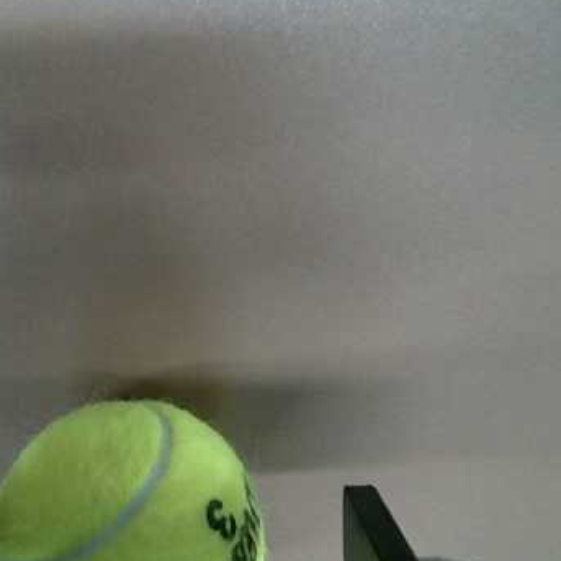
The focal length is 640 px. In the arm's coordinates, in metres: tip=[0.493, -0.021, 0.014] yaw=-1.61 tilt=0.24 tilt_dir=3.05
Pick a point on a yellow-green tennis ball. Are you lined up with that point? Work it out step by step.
Yellow-green tennis ball: pixel (125, 540)
Spot straight below the gripper: (158, 499)
Offset right in the picture ≈ -0.005 m
Offset up in the picture ≈ 0.014 m (measured parallel to the ground, though from here the point appears below the landing spot)
Picture right, in the arm's axes = (cos(yaw), sin(yaw)) = (cos(-1.61), sin(-1.61)) = (-0.039, -0.999)
Picture up, in the arm's axes = (-sin(yaw), cos(yaw)) = (0.999, -0.039)
Move = offset right · picture right + offset up · picture up = -0.005 · (-0.039, -0.999) + 0.014 · (0.999, -0.039) = (0.014, 0.004) m
Target = tip + move = (0.493, -0.021) + (0.014, 0.004) = (0.507, -0.017) m
Length of the move = √(0.014² + 0.004²) = 0.015 m
Lined up (within 0.02 m)? 0.015 < 0.02, so yes
